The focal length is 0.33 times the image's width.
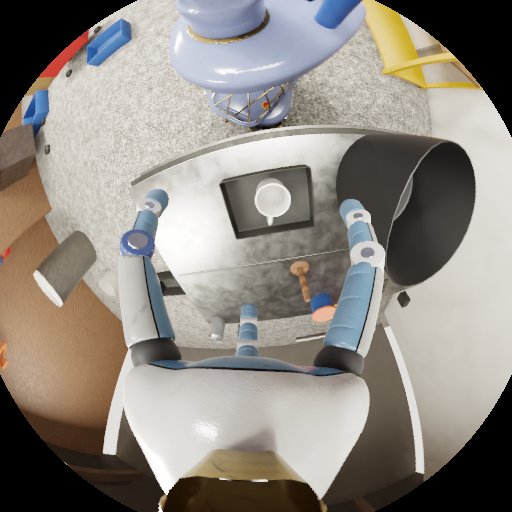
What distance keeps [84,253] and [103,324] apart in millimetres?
1822

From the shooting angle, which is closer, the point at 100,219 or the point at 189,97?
the point at 189,97

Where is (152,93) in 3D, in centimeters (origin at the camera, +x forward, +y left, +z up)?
(65.5, 75.3, 118.2)

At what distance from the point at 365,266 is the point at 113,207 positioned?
1.90 meters

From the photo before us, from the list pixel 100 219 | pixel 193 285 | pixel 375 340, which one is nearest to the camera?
pixel 193 285

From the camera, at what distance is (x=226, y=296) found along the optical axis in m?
0.75

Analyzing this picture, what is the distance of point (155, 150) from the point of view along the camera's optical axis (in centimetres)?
95.0

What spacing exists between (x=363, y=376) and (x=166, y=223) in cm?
321.0

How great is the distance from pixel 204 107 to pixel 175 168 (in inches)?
32.86

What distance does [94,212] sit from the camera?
3.973 ft

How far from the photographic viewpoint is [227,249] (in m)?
0.59

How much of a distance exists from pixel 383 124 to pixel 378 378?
3318 mm

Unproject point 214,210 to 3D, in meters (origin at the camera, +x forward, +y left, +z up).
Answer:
(0.500, 0.128, 0.140)

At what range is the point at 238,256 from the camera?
607 mm

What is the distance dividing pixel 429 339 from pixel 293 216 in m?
2.29

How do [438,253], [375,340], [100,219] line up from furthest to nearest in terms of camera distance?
1. [375,340]
2. [100,219]
3. [438,253]

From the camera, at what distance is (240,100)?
0.61 metres

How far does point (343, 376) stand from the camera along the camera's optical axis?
0.114 ft

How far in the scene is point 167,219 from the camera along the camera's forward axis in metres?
0.52

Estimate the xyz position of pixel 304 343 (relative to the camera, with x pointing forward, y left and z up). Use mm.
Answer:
(2688, -870, -1570)

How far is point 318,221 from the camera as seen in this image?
0.52 metres

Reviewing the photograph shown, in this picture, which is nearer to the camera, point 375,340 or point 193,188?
point 193,188

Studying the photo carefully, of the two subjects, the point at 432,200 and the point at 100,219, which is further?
the point at 100,219
